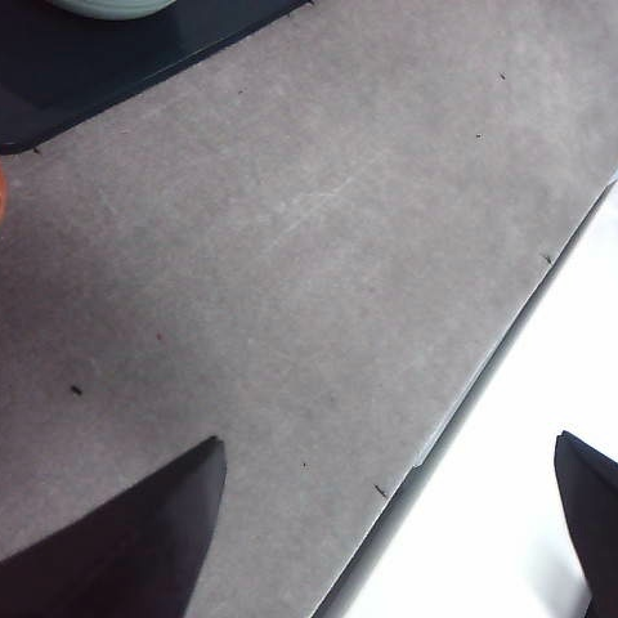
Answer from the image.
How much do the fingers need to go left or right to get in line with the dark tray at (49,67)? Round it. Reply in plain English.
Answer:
Just about 18 centimetres to the left.
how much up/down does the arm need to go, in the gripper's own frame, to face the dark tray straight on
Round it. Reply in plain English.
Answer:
The dark tray is 8 centimetres up.
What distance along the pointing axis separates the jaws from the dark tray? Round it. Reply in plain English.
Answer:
Around 22 centimetres forward.
